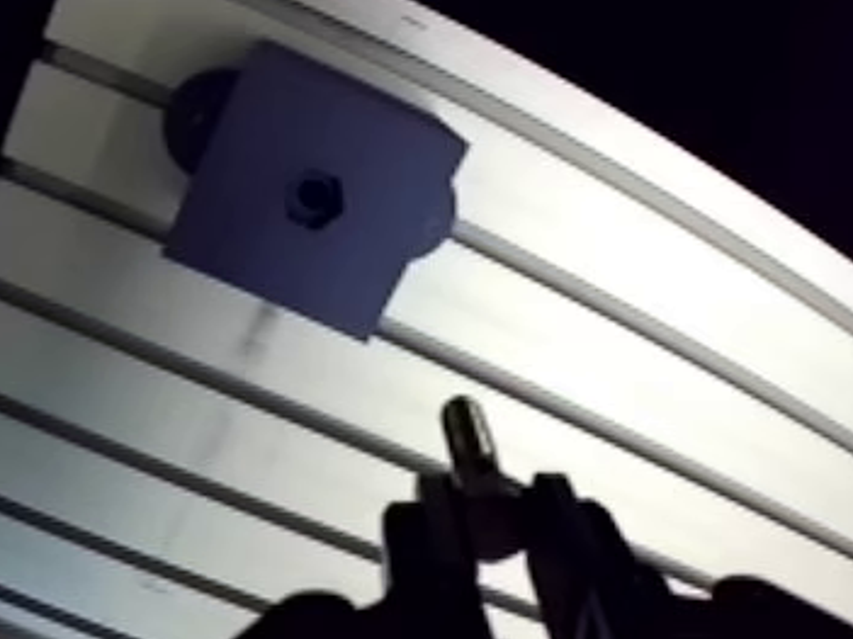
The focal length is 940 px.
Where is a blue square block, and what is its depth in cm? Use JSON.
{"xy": [348, 258], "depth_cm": 29.7}
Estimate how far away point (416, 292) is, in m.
0.376
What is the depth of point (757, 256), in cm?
37.8
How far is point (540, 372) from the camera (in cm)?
39.2
